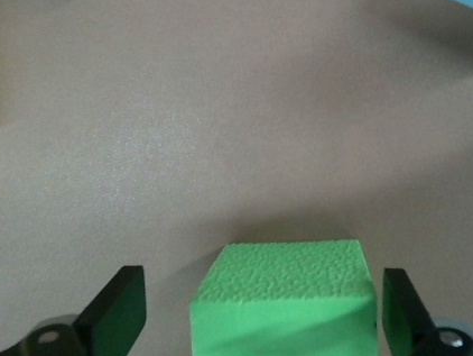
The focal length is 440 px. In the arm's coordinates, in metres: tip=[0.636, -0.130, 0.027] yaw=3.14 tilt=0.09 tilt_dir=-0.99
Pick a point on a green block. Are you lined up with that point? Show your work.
Green block: pixel (285, 318)
Spot straight below the gripper: (263, 295)
Error right in the picture: about 0.010 m
Error up in the picture: about 0.003 m
Picture right, in the arm's axes = (cos(yaw), sin(yaw)) = (cos(3.14), sin(3.14)) = (-1.000, 0.002)
Picture up, in the arm's axes = (-sin(yaw), cos(yaw)) = (-0.002, -1.000)
Move = error right * picture right + error up * picture up = 0.010 * (-1.000, 0.002) + 0.003 * (-0.002, -1.000) = (-0.010, -0.003) m
Goal = tip + move = (0.636, -0.130) + (-0.010, -0.003) = (0.626, -0.133) m
Distance to move = sqrt((-0.010)^2 + (-0.003)^2) = 0.010 m
Lined up (within 0.02 m)? 0.010 < 0.02, so yes
